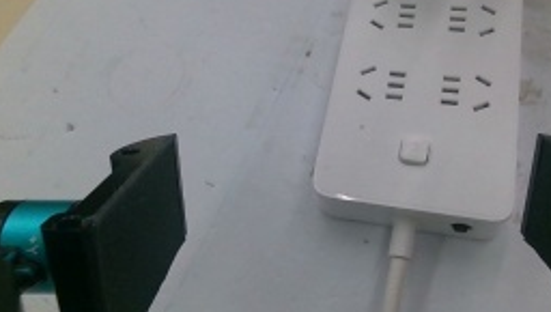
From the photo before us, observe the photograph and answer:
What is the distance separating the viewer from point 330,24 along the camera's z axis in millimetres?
278

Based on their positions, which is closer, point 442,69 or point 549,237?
point 549,237

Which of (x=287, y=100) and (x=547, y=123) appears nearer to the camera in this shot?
(x=547, y=123)

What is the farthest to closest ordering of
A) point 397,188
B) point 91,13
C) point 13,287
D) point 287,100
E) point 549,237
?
point 91,13 → point 287,100 → point 397,188 → point 549,237 → point 13,287

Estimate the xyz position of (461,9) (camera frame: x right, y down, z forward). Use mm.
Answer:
(94, -74, 228)

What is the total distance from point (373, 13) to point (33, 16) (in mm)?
242

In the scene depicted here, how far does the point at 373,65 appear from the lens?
0.740 feet

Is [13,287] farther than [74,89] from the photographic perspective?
No

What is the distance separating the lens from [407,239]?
7.88 inches

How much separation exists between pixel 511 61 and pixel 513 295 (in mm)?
107

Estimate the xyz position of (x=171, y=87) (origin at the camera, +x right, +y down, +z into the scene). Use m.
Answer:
(-0.062, -0.041, 0.286)

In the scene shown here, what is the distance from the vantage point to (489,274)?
0.663 ft

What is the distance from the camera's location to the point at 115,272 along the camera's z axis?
79mm

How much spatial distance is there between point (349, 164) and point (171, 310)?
0.112 meters

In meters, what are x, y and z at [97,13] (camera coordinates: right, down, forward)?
(-0.119, -0.096, 0.325)

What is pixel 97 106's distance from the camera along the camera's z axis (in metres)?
0.293

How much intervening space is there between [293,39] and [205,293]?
152mm

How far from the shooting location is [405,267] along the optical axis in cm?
19.8

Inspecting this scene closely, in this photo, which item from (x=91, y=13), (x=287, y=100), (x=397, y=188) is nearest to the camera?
(x=397, y=188)

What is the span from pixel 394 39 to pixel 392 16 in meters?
0.015

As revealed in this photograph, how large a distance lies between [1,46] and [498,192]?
1.077 feet

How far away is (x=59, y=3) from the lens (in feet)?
1.111

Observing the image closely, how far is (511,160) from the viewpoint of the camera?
0.192 m
